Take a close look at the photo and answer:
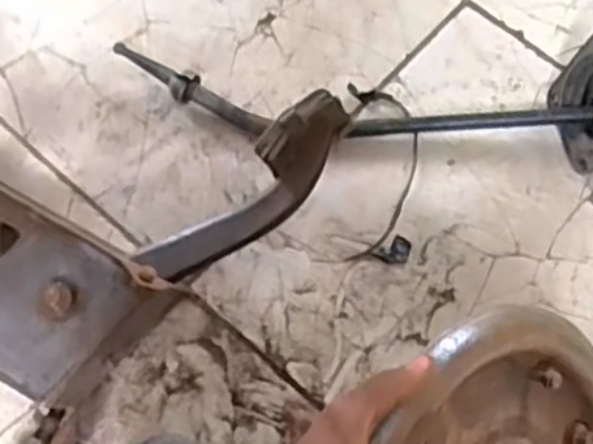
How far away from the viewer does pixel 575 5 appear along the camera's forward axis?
0.766 metres

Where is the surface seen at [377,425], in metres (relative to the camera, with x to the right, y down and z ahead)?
(0.045, 0.113, 0.437)

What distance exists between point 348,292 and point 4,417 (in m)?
0.314

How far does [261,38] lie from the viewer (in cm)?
80.3

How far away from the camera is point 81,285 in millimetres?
676

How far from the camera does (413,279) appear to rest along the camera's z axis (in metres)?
0.712

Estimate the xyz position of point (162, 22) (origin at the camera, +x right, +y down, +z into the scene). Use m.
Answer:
(-0.130, -0.198, 0.820)

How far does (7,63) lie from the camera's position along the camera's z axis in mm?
830

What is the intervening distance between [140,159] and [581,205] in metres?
0.420

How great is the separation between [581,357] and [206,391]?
1.074 feet

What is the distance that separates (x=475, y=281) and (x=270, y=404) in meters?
0.211

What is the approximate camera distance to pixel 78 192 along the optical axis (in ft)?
2.570

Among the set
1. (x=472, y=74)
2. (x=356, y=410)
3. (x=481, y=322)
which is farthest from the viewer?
(x=472, y=74)

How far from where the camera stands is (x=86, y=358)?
0.671 meters

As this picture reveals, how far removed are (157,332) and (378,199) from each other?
23.3 centimetres

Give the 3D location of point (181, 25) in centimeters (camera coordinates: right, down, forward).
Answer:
(-11.1, -19.5, 81.8)

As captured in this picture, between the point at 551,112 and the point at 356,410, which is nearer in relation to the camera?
the point at 356,410

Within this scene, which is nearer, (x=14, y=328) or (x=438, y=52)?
(x=14, y=328)

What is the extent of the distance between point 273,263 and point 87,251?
0.158 meters

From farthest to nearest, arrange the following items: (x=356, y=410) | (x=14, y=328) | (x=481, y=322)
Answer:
(x=14, y=328), (x=481, y=322), (x=356, y=410)

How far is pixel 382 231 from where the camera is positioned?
2.393 ft

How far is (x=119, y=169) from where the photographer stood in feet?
2.576

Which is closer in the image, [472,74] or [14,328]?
[14,328]
